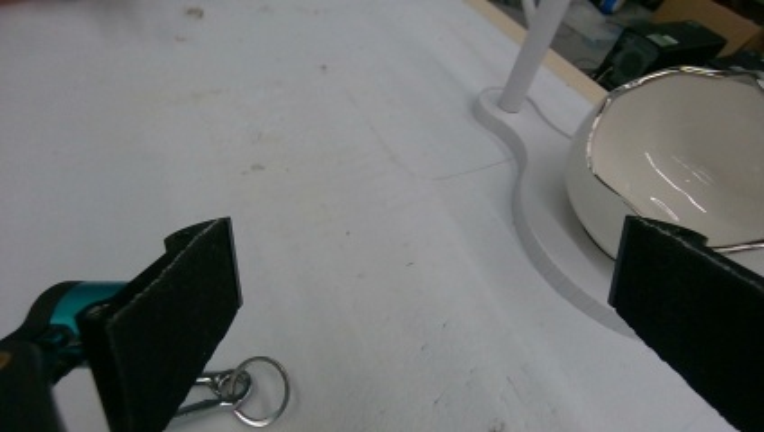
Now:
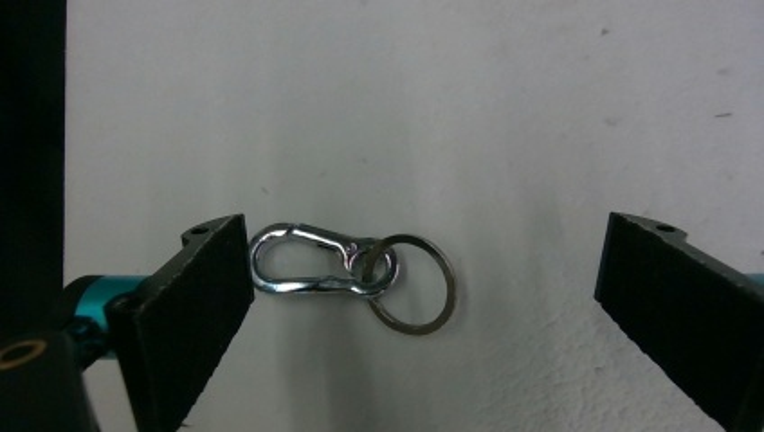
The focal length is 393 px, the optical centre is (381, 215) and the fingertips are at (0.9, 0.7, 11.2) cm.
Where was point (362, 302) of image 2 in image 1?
[229, 413]
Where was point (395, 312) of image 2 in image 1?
[252, 413]
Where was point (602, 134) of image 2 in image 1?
[357, 282]
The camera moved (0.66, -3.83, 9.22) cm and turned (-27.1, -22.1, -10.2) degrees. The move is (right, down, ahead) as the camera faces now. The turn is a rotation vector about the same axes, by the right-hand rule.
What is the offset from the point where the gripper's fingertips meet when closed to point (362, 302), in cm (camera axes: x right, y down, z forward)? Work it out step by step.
Match in image 1: (229, 413)
Lens distortion: small
With the camera's turn undone = (229, 413) rotated by (27.1, 22.1, 10.2) degrees = (384, 193)
Disparity in y = 193 − 302 = -109 px
Pixels from centre = 193 − 215 = -22 px
Depth = (focal length × move down − pixels from centre × move ahead) ÷ disparity = (393 × (-3.83) − (-22) × 9.22) ÷ (-109) = (-1505.19 − (-202.84)) ÷ (-109) = -1302.35 ÷ (-109) = 11.9 cm
Right of the camera = (x − centre x) × depth ÷ focal length = (362 − 381) × 11.9 ÷ 393 = -0.6 cm
Down from the camera = (y − centre y) × depth ÷ focal length = (302 − 215) × 11.9 ÷ 393 = 2.6 cm
From the fingertips = (right, down, depth) − fingertips = (-0.6, 2.6, 11.9) − (0.9, 0.7, 11.2) = (-1.5, 1.9, 0.7) cm
Between the fingers? no
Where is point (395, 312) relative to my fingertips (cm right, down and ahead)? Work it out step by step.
Match in image 1: (252, 413)
Lens distortion: small
With the camera's turn undone = (252, 413) rotated by (27.1, 22.1, 10.2) degrees = (402, 198)
Disparity in y = 198 − 312 = -114 px
Pixels from centre = 198 − 215 = -17 px
Depth = (focal length × move down − pixels from centre × move ahead) ÷ disparity = (393 × (-3.83) − (-17) × 9.22) ÷ (-114) = (-1505.19 − (-156.74)) ÷ (-114) = -1348.45 ÷ (-114) = 11.8 cm
Right of the camera = (x − centre x) × depth ÷ focal length = (395 − 381) × 11.8 ÷ 393 = 0.4 cm
Down from the camera = (y − centre y) × depth ÷ focal length = (312 − 215) × 11.8 ÷ 393 = 2.9 cm
From the fingertips = (right, down, depth) − fingertips = (0.4, 2.9, 11.8) − (0.9, 0.7, 11.2) = (-0.5, 2.2, 0.6) cm
Between the fingers? no
